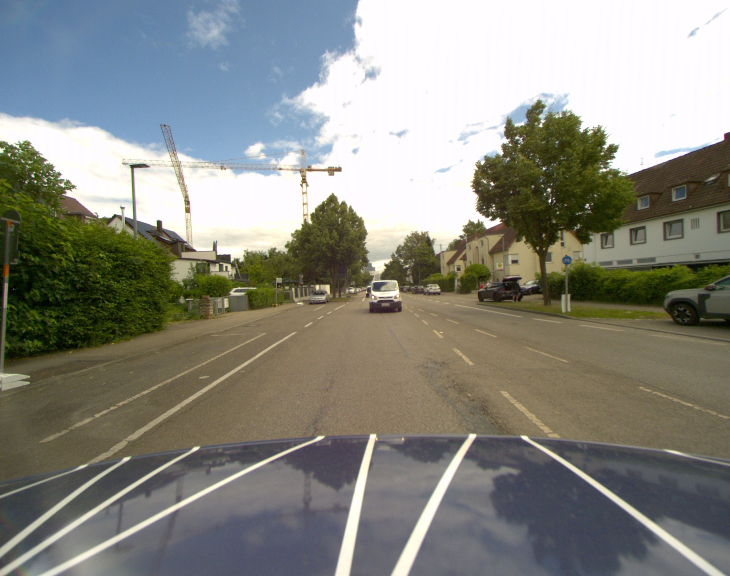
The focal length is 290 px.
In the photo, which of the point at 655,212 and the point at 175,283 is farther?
the point at 655,212

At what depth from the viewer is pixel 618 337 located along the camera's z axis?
8.45 metres

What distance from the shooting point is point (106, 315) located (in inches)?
339

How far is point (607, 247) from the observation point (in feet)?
88.6

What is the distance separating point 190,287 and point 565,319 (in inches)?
1307

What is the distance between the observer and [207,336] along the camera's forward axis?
10.7 m

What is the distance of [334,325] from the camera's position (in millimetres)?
13513

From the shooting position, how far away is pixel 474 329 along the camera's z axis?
10.8m

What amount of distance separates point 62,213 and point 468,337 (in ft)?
38.4

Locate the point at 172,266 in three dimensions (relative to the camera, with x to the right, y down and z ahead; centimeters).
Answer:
(-753, -83, 1183)

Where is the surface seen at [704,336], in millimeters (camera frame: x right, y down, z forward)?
(9452, 1342, 7862)

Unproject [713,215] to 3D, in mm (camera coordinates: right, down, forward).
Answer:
(23794, -4937, 19238)

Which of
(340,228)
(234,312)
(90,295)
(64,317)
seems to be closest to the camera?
(64,317)

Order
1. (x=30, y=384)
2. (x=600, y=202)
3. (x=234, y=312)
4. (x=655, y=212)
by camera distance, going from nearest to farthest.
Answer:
(x=30, y=384) → (x=600, y=202) → (x=234, y=312) → (x=655, y=212)

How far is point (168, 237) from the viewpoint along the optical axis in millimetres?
41863

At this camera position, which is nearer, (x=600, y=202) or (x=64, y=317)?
(x=64, y=317)

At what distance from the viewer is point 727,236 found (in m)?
18.6

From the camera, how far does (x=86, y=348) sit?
8.36m

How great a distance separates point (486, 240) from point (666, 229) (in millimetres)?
21439

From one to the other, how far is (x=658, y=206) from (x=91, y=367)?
35.1m

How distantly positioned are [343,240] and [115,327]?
27.0 meters

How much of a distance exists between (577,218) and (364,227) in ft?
77.7

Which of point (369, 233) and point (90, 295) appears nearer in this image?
point (90, 295)
